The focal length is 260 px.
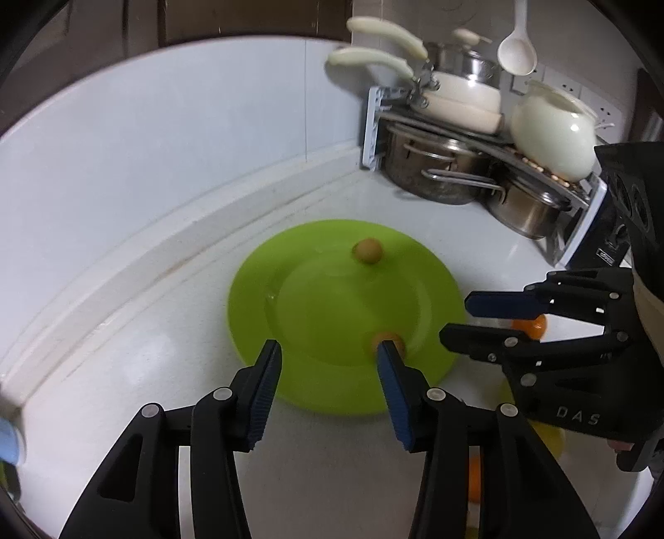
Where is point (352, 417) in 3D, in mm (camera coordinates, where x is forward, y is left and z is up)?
(172, -17, -103)

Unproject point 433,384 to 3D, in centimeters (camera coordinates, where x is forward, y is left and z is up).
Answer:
(17.1, -7.9, -7.8)

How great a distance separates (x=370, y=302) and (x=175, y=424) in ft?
0.66

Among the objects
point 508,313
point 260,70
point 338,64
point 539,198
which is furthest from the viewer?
point 539,198

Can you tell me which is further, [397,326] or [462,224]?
[462,224]

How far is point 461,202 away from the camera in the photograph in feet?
1.28

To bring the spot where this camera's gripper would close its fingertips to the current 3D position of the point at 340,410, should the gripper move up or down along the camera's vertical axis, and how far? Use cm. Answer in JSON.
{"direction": "down", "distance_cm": 5.4}

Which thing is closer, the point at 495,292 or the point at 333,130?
the point at 495,292

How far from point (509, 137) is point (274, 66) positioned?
0.38m

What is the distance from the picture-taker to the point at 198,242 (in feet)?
0.93

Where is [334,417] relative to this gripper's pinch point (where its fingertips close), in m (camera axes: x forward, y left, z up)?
(0.042, -0.004, -0.067)

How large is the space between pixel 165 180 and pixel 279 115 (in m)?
0.17

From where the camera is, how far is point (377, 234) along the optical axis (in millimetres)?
293

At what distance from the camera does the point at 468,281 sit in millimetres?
270

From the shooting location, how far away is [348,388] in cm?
17.5

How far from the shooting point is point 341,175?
1.402 feet

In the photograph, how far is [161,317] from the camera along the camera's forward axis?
224 mm

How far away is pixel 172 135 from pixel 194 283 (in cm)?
16.6

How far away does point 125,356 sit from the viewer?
0.19 m

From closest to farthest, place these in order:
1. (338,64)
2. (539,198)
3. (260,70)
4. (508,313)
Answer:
(508,313) < (260,70) < (338,64) < (539,198)

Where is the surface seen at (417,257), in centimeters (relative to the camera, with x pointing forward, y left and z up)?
(27.0, -9.8, 2.7)

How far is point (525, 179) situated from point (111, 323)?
0.61m

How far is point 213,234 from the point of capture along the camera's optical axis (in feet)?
0.96

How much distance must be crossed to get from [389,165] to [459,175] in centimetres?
13.6

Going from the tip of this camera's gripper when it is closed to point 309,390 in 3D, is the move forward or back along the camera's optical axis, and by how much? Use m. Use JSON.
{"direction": "forward", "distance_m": 0.040}

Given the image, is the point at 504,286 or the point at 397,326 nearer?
the point at 397,326

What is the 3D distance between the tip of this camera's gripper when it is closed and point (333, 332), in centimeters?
8.8
